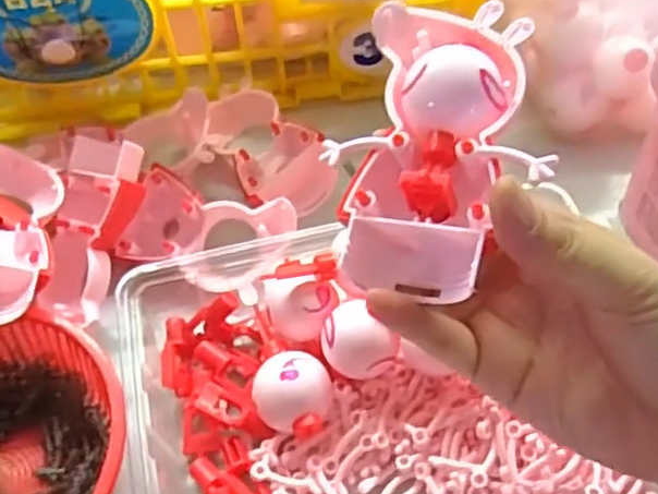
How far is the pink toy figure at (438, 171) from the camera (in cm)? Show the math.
Edge pixels: (438, 11), (438, 304)
Real size ≈ 10.1 cm
Size in pixels = 304 - 11 = 293 px
Focal length ≈ 740 px
Depth = focal length × real size / size in pixels = 740 × 10.1 / 293 = 25.5 cm
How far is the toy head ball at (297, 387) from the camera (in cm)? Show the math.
Edge pixels: (292, 350), (292, 433)
Real size ≈ 3.6 cm
Size in pixels = 433 - 350 = 83 px
Depth = focal length × real size / size in pixels = 740 × 3.6 / 83 = 32.1 cm
